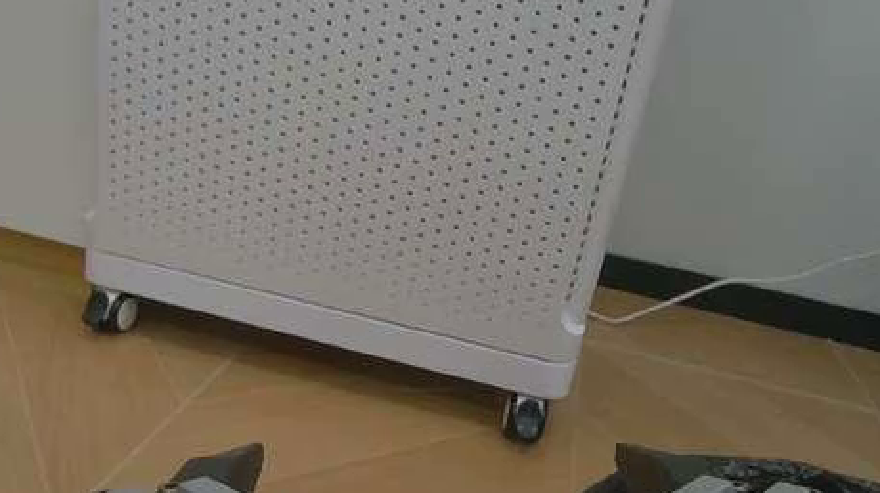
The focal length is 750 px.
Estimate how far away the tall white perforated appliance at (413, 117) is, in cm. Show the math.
Physical size: about 52.1 cm
Endpoints: (101, 111), (637, 123)
Size in the image = sqrt((637 - 101)^2 + (123 - 111)^2) = 536 px
Distance from the camera = focal length * physical size / size in the image = 750 * 52.1 / 536 = 72.9 cm
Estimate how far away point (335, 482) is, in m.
0.677
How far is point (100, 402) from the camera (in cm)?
73.0
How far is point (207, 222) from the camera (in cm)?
77.7
